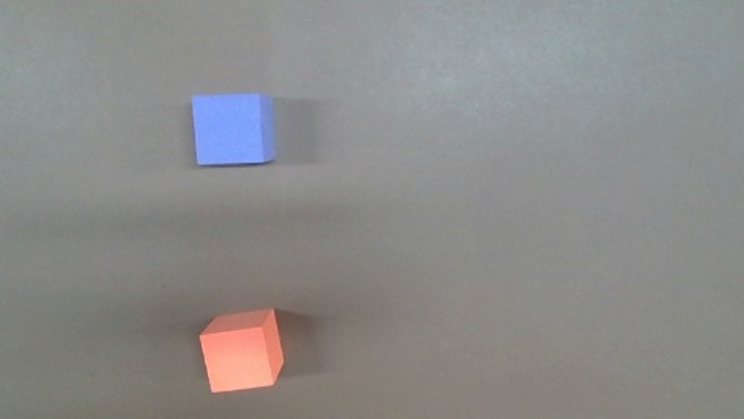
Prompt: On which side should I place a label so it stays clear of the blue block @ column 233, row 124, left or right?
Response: right

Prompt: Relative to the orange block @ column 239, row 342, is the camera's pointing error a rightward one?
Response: yes

